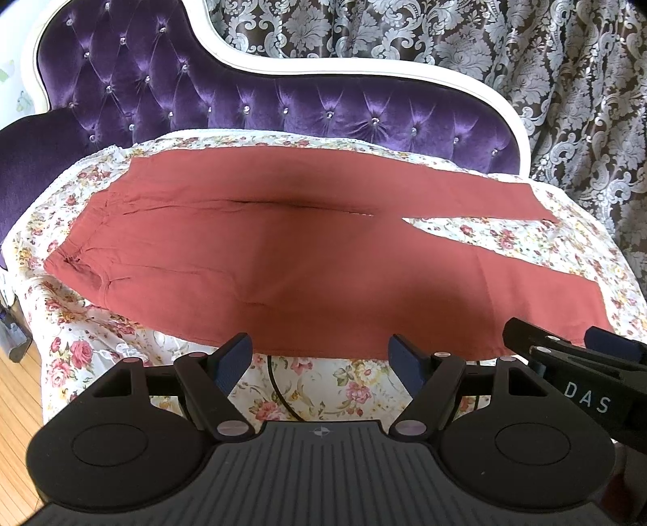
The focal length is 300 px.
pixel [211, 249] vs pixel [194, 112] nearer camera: pixel [211, 249]
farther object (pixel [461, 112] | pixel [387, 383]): pixel [461, 112]
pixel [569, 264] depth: 15.3 inches
